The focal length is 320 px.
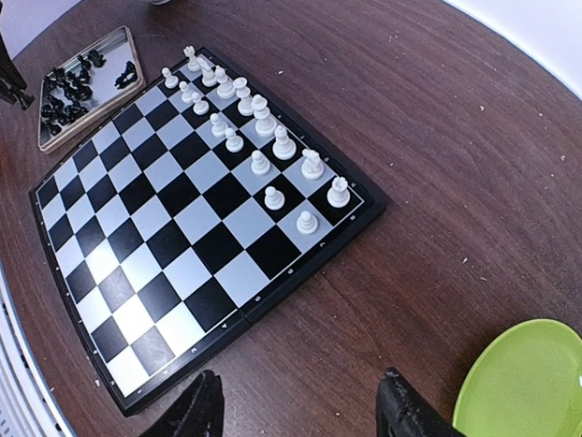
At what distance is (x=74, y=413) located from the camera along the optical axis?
220 mm

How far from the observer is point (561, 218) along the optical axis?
23.8 centimetres

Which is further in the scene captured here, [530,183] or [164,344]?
[530,183]

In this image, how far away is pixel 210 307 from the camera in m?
0.23

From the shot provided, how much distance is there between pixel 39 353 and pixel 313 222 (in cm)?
31.7

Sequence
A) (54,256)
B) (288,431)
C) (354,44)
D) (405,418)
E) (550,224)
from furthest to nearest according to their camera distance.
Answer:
1. (354,44)
2. (54,256)
3. (550,224)
4. (288,431)
5. (405,418)

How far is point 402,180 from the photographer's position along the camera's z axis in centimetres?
26.8

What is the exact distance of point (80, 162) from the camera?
29.4 cm

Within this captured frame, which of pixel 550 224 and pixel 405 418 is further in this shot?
pixel 550 224

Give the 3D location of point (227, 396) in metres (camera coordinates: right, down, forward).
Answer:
(-0.050, 0.140, 0.221)

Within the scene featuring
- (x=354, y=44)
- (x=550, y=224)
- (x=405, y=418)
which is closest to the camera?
(x=405, y=418)

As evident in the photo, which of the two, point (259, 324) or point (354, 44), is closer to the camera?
point (259, 324)

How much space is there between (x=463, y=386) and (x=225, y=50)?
1.378ft

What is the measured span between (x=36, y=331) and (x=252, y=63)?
0.39 metres

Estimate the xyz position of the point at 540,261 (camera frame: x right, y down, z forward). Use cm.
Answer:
(22.9, 4.0, 22.8)

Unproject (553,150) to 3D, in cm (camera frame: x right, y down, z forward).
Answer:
(29.1, -7.5, 26.3)

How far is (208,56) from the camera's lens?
32.4 cm

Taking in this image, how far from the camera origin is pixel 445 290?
232 mm

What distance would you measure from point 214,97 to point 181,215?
0.13m

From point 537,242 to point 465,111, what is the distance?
15.2 centimetres

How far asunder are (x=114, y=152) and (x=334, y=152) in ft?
0.73

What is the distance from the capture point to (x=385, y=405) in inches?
3.14

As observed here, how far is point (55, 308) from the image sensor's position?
0.26 m
